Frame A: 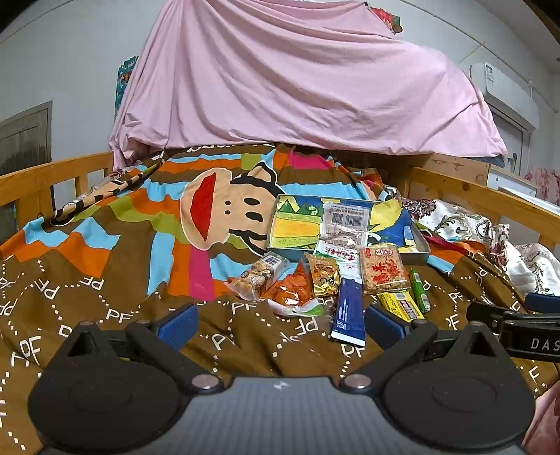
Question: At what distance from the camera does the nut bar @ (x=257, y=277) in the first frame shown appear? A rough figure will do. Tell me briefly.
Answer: Close to 0.40 metres.

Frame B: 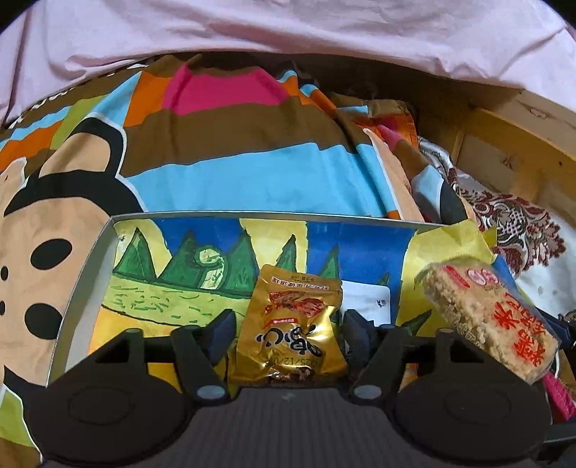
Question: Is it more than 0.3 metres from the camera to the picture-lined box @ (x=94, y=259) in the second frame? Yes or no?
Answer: no

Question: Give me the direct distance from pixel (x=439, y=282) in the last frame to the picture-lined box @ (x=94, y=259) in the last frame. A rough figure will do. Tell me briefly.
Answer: 0.25 metres or so.

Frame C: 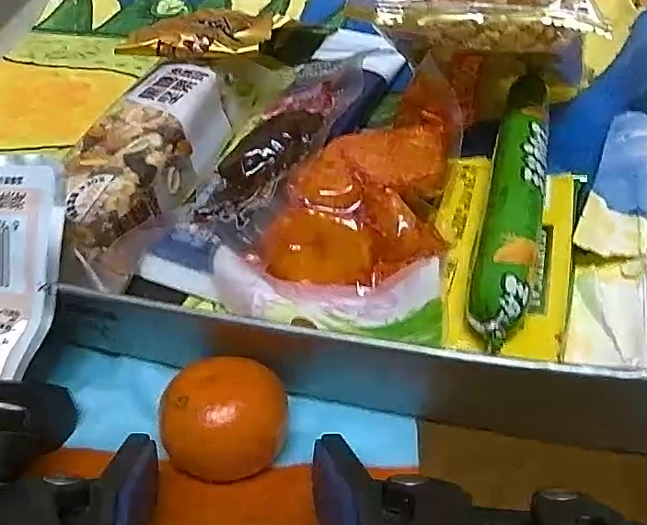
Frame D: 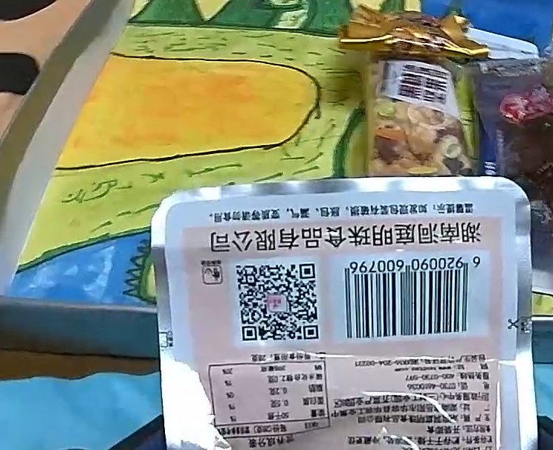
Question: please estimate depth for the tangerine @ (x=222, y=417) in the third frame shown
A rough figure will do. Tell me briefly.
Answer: Roughly 0.16 metres.

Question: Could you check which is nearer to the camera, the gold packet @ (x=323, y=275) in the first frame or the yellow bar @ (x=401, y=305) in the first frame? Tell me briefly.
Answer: The yellow bar, I think.

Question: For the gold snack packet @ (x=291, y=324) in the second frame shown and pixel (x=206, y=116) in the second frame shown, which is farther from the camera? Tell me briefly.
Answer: Pixel (x=206, y=116) in the second frame shown is deeper.

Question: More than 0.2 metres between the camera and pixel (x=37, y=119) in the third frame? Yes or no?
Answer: yes

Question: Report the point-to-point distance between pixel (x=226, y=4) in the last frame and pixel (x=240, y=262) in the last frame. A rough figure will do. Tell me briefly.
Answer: It's about 0.23 metres.

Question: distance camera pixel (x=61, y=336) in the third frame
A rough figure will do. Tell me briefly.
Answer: The depth is 0.20 metres.

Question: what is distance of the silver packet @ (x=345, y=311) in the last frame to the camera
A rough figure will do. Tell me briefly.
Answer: About 0.13 metres from the camera.

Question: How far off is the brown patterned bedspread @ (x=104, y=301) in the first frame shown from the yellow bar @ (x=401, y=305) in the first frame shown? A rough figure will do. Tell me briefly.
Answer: Best guess: 0.41 metres.

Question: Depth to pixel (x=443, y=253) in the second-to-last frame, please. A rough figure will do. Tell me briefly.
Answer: Pixel (x=443, y=253) in the second-to-last frame sits about 0.20 metres away.

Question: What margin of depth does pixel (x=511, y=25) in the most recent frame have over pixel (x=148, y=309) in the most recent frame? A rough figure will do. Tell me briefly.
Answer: My estimate is 0.15 metres.

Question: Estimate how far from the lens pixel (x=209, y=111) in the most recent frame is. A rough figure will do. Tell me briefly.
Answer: Roughly 0.25 metres.

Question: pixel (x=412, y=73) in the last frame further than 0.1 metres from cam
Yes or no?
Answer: yes

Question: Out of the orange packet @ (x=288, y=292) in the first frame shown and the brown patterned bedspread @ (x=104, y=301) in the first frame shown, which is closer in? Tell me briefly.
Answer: Pretty sure it's the brown patterned bedspread.

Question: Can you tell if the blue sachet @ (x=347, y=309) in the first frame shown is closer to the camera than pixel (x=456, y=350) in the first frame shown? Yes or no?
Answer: no

